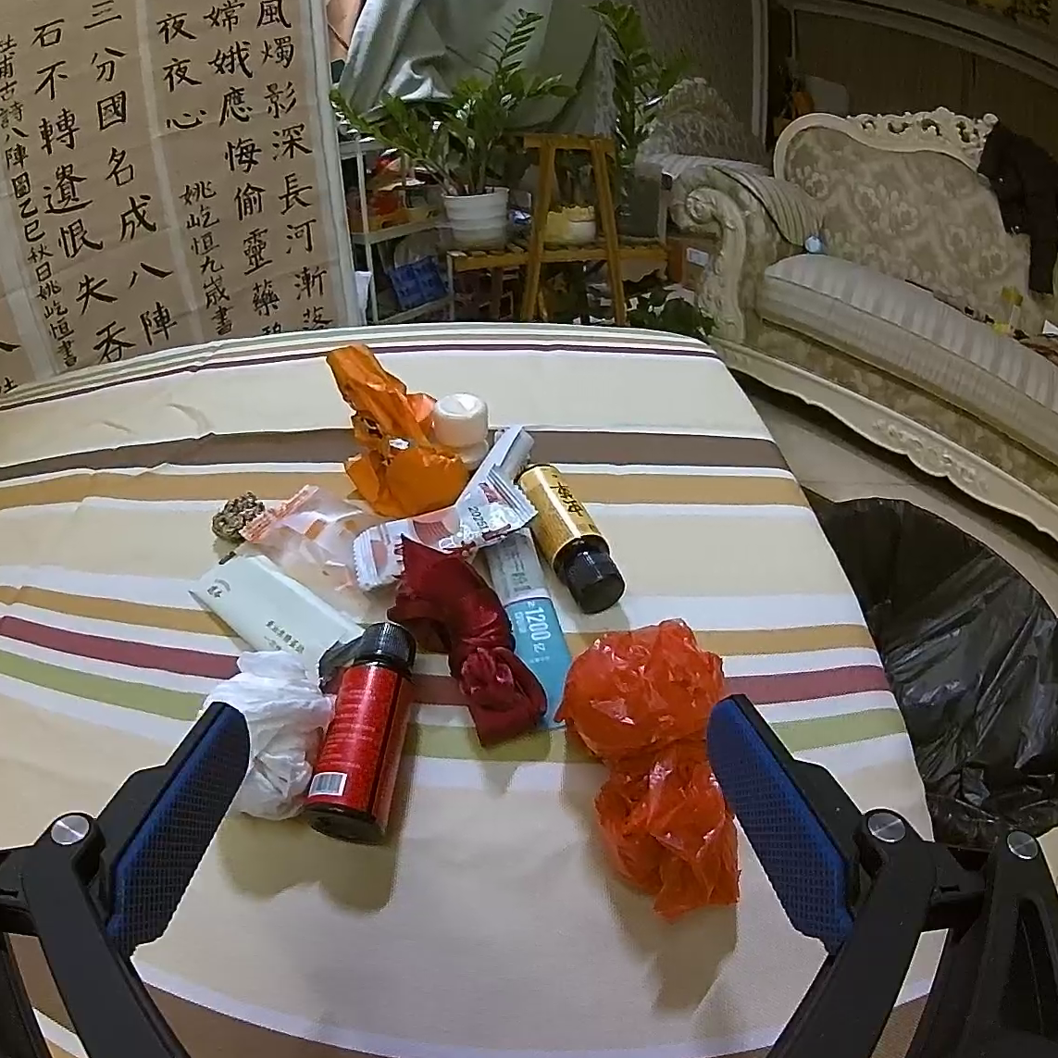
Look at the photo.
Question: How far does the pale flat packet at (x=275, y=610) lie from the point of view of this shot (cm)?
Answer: 20.7 centimeters, roughly.

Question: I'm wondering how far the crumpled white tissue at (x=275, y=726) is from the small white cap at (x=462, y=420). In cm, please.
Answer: I get 15.9 centimeters.

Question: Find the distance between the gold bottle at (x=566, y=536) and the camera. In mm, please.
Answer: 212 millimeters.

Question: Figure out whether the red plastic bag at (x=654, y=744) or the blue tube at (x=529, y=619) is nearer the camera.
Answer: the red plastic bag

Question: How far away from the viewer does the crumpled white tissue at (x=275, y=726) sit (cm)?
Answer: Depth: 14.3 centimeters.

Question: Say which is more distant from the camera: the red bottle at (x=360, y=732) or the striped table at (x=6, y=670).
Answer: Looks like the striped table.

